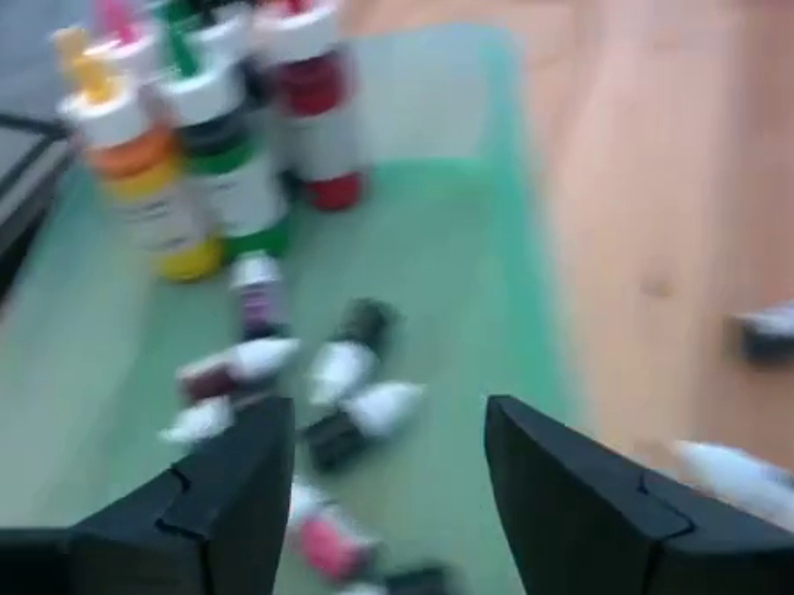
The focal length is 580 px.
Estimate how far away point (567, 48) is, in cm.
33.9
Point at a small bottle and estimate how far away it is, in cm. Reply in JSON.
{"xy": [130, 148], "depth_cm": 22.1}
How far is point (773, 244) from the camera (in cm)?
24.1
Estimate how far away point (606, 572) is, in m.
0.07
